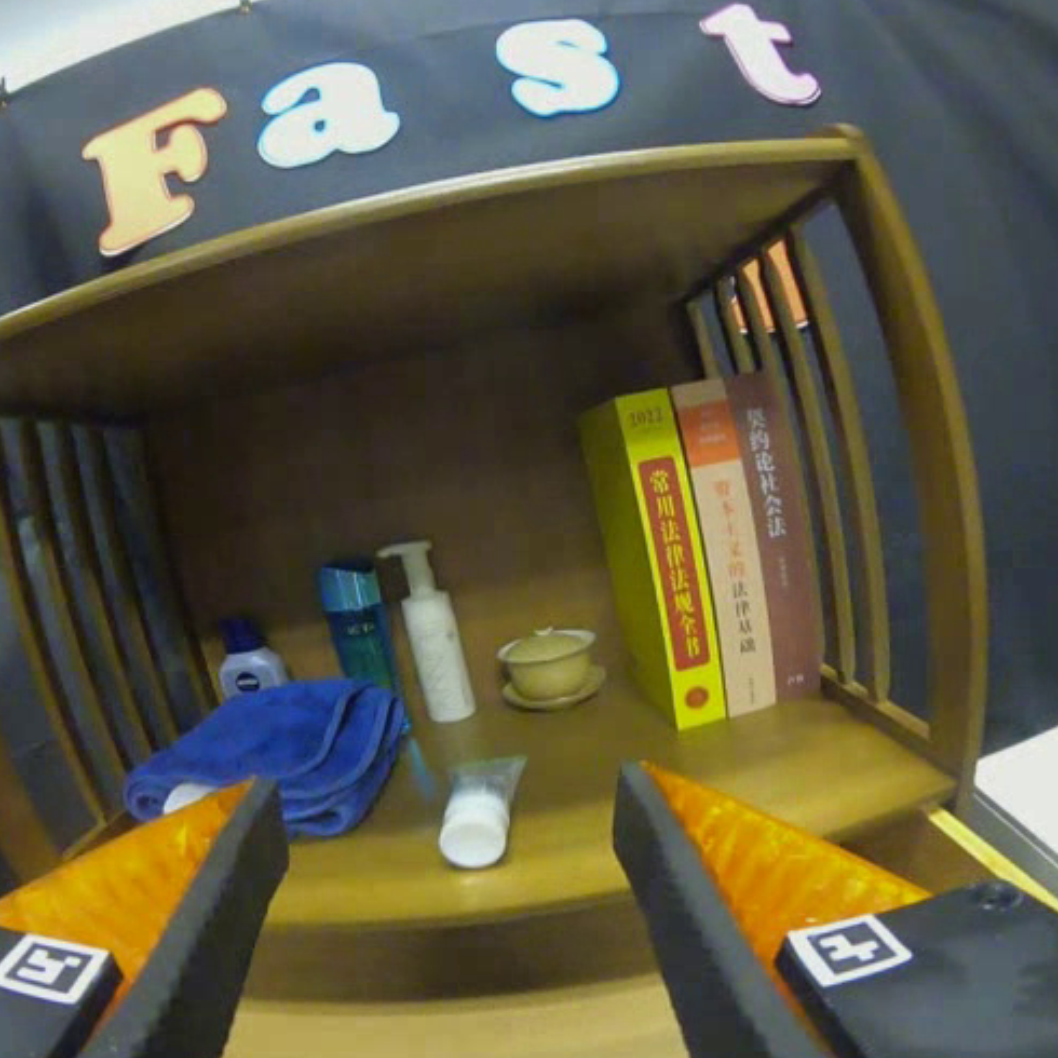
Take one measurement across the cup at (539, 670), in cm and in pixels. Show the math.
Real span ≈ 8.8 cm
Endpoints: (501, 674), (604, 665)
Apparent span = √((604 - 501)² + (674 - 665)²) = 103 px
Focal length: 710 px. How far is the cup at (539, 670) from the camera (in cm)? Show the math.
Distance = focal length × real span / apparent span = 710 × 8.8 / 103 = 60.7 cm
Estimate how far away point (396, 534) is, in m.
0.649
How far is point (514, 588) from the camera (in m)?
0.644
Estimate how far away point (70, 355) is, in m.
0.378
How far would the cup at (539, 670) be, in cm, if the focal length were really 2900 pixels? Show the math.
Distance = focal length × real span / apparent span = 2900 × 8.8 / 103 = 247.8 cm
